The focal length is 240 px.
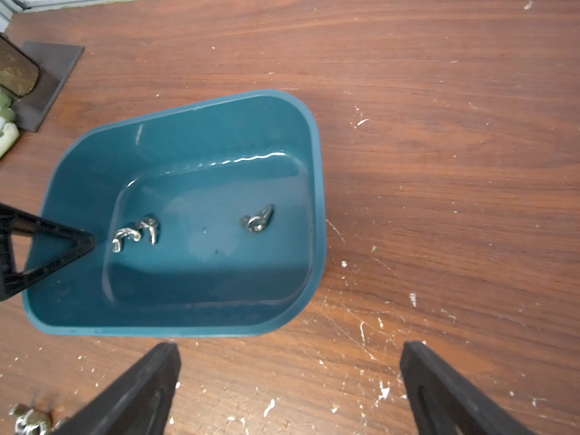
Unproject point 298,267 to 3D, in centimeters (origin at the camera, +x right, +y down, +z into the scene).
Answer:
(0.8, 4.1, 21.7)

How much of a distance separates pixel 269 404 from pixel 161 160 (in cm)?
24.1

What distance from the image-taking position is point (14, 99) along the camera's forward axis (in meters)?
0.368

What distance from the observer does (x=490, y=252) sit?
0.657ft

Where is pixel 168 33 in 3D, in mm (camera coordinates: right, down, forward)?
(-188, -264, 366)

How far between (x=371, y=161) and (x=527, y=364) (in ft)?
0.594

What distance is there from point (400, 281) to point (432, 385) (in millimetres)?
135

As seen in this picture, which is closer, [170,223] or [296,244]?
[296,244]

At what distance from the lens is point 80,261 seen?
0.230m

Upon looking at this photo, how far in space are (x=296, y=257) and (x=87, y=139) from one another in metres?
0.222

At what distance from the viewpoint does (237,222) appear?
24.0 cm

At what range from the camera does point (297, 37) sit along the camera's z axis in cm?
31.1

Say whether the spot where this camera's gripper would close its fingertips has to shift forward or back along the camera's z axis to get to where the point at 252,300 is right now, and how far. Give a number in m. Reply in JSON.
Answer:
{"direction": "forward", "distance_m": 0.121}

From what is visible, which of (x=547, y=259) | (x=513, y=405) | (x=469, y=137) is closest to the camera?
(x=513, y=405)

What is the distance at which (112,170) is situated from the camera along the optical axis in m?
0.252

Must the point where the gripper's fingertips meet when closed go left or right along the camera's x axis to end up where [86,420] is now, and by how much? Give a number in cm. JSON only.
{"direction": "left", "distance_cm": 5.2}

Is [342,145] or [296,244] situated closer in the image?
[296,244]

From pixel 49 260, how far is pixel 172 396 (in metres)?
0.214

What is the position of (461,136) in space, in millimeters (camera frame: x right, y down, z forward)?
(158, -70, 234)

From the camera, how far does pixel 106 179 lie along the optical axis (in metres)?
0.252

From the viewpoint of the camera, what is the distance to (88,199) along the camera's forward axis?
24.0 cm

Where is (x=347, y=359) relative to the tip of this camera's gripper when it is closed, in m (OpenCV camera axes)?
(0.049, 0.053, 0.099)

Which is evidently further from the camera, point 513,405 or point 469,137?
point 469,137

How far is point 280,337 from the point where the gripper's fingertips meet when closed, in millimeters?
119

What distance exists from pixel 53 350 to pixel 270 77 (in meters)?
0.367

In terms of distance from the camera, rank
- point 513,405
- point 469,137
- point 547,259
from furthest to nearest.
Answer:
point 469,137, point 547,259, point 513,405

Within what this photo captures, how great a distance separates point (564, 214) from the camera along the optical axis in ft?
0.655
